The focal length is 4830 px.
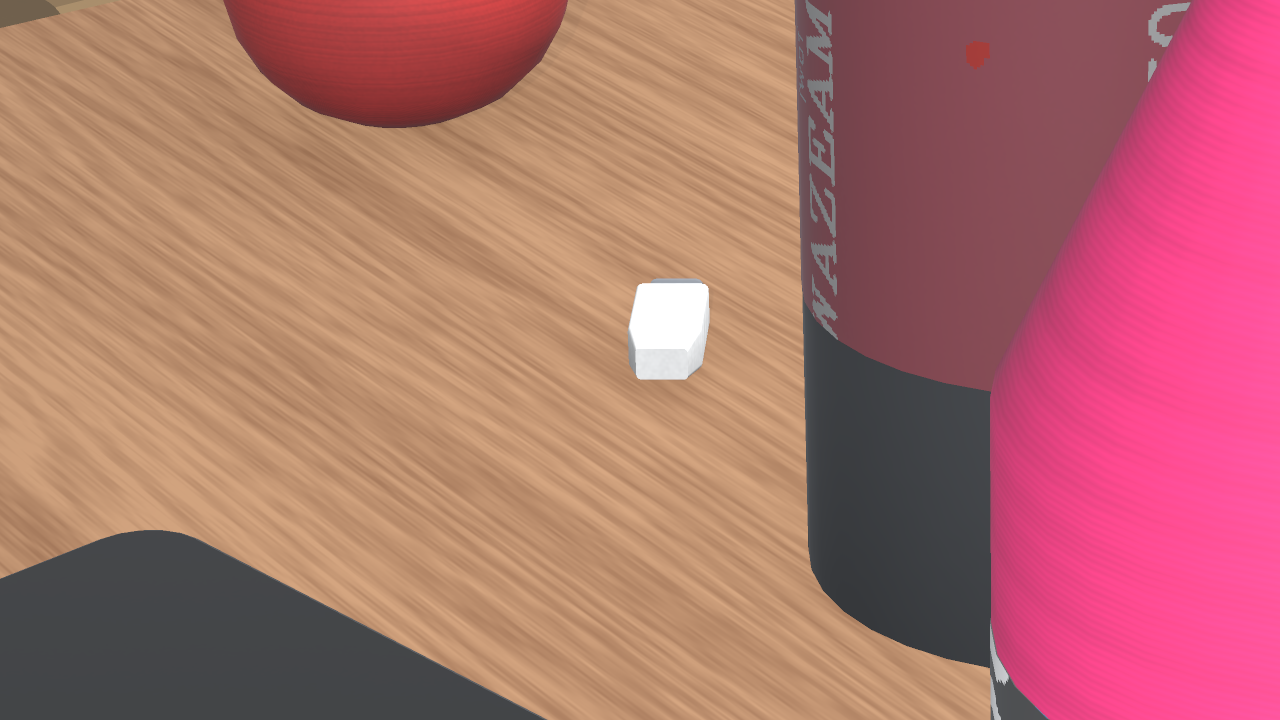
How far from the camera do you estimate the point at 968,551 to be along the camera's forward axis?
627 millimetres

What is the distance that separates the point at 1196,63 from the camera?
0.361 metres

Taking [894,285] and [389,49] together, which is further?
[389,49]

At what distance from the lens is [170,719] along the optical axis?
0.611 meters

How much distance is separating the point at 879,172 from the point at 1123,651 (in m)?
0.255

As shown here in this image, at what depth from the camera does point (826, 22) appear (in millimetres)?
616

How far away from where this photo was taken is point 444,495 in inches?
27.00

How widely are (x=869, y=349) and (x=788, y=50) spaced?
22.3cm

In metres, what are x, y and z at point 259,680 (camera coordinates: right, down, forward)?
(-0.049, 0.041, 0.619)

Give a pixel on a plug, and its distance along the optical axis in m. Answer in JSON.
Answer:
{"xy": [668, 328], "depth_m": 0.719}

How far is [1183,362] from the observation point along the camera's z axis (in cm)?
35.7

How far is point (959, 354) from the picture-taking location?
616mm

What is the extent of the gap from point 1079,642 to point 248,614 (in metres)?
0.283

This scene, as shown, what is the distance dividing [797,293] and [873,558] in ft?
0.374

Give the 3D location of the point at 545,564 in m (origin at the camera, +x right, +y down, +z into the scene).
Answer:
(-0.013, 0.028, 0.665)

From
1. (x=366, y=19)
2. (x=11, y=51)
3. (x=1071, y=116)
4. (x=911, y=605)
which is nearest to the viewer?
(x=1071, y=116)

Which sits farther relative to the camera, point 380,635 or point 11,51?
point 11,51

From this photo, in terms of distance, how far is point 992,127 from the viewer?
23.66 inches
